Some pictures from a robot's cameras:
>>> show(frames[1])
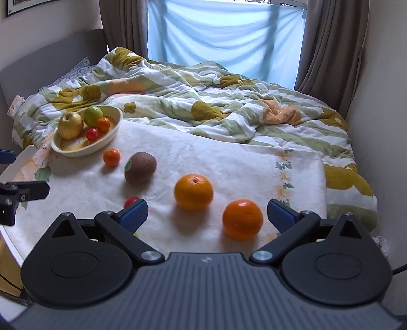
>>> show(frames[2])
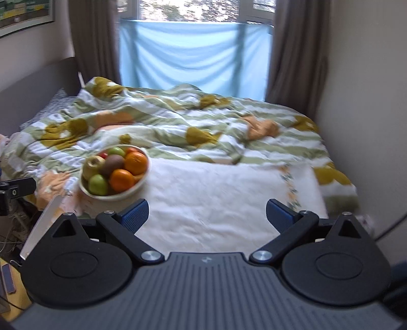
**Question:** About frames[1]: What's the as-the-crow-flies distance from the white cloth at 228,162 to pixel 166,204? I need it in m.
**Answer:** 0.142 meters

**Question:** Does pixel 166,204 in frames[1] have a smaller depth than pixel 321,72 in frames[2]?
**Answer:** Yes

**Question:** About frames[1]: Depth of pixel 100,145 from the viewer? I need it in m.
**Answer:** 0.348 meters

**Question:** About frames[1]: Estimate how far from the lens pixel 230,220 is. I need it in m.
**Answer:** 0.235 meters

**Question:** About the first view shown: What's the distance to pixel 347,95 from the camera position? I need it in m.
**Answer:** 0.971 meters

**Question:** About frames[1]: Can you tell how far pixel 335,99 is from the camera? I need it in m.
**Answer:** 1.087 meters

